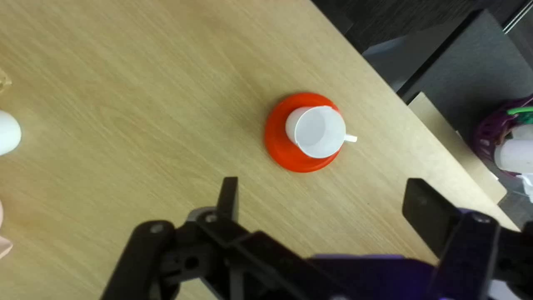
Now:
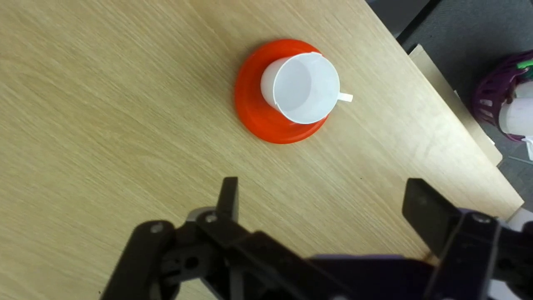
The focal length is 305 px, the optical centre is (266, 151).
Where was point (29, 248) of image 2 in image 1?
[102, 247]
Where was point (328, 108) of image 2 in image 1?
[337, 146]
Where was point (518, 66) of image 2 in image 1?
[508, 112]
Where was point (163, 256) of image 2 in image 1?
on the gripper
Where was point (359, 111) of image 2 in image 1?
[366, 148]
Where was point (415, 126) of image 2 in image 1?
[414, 161]
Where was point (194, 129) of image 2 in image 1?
[233, 159]
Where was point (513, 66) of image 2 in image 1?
[506, 112]
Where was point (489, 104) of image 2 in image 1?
[487, 144]
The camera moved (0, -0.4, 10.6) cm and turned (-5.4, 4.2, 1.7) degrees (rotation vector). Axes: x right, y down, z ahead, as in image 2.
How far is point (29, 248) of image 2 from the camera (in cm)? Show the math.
Match in image 1: (102, 247)
Lens distortion: small
Corrected for the turn = (102, 247) rotated by (5.4, -4.2, -1.7) degrees = (79, 225)
Shift in x = 79 - 29 = 50 px
Pixels from centre = 79 - 266 = -187 px
Depth = (focal length × move right - pixels from centre × move ahead) / shift = (305 × 0 - (-187) × 10.6) / 50 = (0 - (-1982.2)) / 50 = 1982.2 / 50 = 39.6 cm
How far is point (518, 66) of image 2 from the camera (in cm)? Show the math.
Match in image 1: (508, 112)
Lens distortion: small
Corrected for the turn = (508, 112) rotated by (5.4, -4.2, -1.7) degrees = (476, 79)
Shift in x = 476 - 518 = -42 px
Pixels from centre = 476 - 266 = 210 px
Depth = (focal length × move right - pixels from centre × move ahead) / shift = (305 × 0 - 210 × 10.6) / (-42) = (0 - 2226) / (-42) = -2226 / (-42) = 53.0 cm
